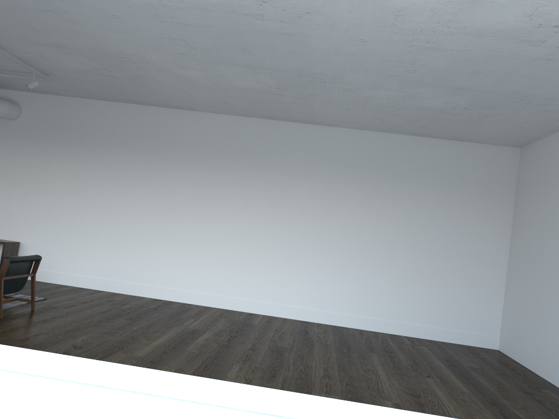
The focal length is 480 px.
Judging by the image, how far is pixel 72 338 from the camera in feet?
16.4

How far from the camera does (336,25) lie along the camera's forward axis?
4222 millimetres

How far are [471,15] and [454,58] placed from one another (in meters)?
0.89

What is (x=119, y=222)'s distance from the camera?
8215 millimetres

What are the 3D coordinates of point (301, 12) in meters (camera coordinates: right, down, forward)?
(0.19, -1.65, 4.06)

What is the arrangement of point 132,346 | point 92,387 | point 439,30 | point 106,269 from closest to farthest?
point 92,387
point 439,30
point 132,346
point 106,269

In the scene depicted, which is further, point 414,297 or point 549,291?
point 414,297

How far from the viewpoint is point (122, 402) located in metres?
2.49

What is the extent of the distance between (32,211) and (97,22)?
465 centimetres

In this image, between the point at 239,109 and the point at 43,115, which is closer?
the point at 239,109

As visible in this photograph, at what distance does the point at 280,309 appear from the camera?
7895 millimetres

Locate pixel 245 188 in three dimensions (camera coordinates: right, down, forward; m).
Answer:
(-0.56, -0.35, 8.08)

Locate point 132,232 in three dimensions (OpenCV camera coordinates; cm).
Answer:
(-248, 38, 819)

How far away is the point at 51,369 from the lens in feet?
7.50

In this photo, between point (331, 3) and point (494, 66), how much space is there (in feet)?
6.09

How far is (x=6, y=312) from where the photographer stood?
18.9 ft

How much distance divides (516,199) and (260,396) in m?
6.67

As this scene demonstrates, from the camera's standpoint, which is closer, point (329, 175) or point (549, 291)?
point (549, 291)

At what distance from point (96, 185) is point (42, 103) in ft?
5.75

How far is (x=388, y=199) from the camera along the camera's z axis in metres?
7.87

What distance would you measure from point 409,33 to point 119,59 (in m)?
3.59

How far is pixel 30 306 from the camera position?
6.25 metres

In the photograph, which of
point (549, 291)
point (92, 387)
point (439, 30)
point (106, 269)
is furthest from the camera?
point (106, 269)
